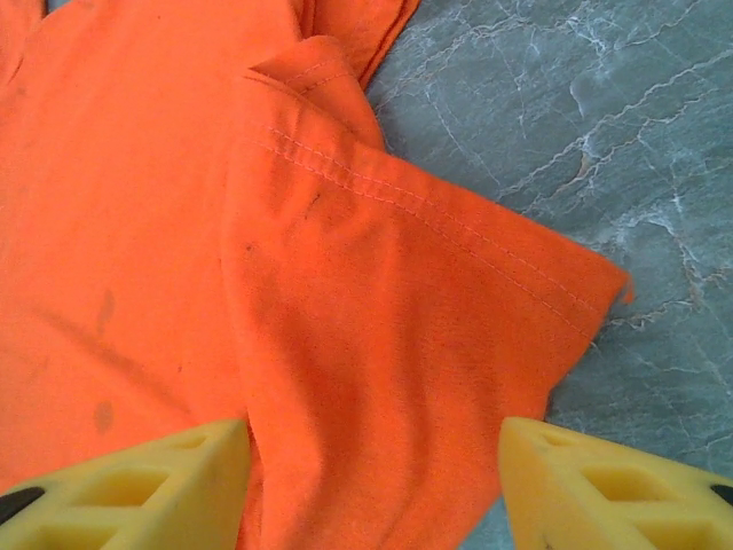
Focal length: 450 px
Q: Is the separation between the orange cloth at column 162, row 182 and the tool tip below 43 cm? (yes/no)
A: Yes.
